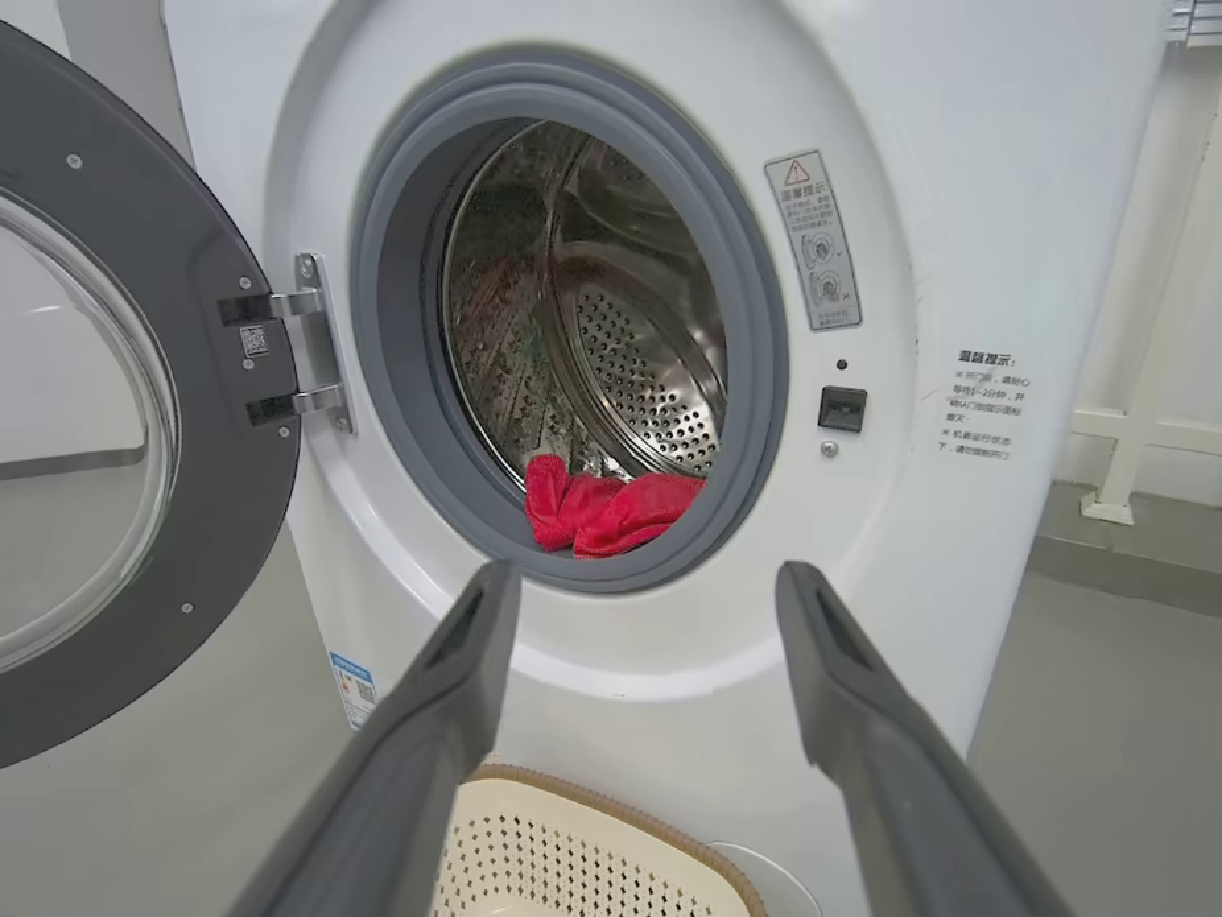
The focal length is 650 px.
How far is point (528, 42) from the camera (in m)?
0.338
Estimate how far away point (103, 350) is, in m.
0.387
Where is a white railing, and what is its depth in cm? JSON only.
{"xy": [1135, 424], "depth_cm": 102.4}
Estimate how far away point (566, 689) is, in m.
0.504
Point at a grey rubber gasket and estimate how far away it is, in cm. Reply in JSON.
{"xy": [519, 87], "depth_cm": 34.7}
